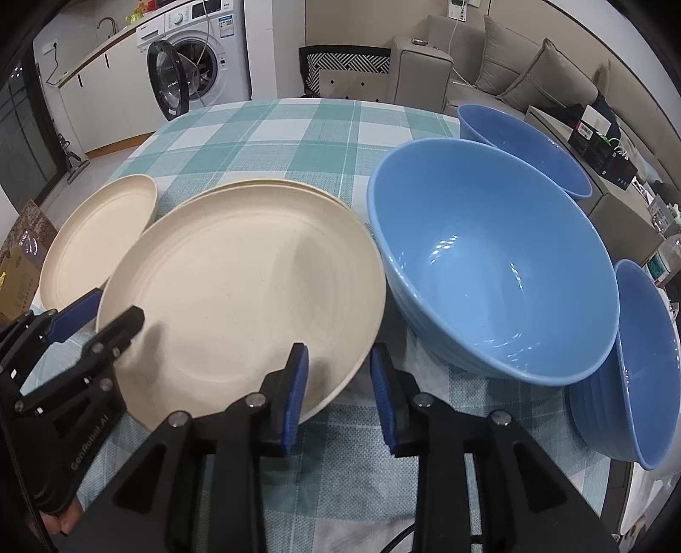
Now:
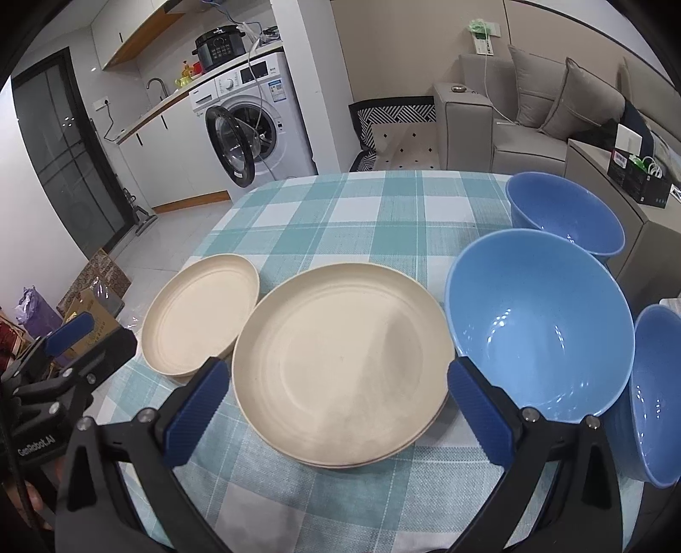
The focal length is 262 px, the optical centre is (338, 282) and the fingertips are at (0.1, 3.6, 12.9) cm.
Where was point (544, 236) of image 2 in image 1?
[496, 152]
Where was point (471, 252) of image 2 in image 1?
[401, 155]
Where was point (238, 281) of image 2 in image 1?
[142, 204]
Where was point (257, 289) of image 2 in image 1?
[151, 211]
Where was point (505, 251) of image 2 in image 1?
[446, 162]
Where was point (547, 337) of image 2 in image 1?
[502, 273]
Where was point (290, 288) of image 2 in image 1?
[190, 209]
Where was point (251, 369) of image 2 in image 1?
[124, 307]
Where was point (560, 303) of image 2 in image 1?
[518, 235]
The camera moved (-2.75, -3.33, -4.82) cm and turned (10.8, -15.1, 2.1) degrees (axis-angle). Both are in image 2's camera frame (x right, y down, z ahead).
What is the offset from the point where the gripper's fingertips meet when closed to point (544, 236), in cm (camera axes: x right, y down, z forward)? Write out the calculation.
Same point in image 1: (496, 152)
Lens distortion: too large to triangulate
Depth by eye ~ 17.8 cm
Right of the camera ~ 18.6 cm
Down from the camera ~ -4.2 cm
From the fingertips = (right, down, depth) - fingertips = (18.6, -4.2, 17.8) - (0.1, 3.6, 12.9) = (18.5, -7.8, 4.9) cm
If I closed now, would that point be between the fingertips? no
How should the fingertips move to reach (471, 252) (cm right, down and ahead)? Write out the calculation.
Same point in image 1: (401, 155)
Lens distortion: too large to triangulate
Depth by eye ~ 18.9 cm
Right of the camera ~ 10.7 cm
Down from the camera ~ -2.4 cm
From the fingertips = (right, down, depth) - fingertips = (10.7, -2.4, 18.9) - (0.1, 3.6, 12.9) = (10.6, -6.0, 6.0) cm
If I closed now, would that point be between the fingertips? no
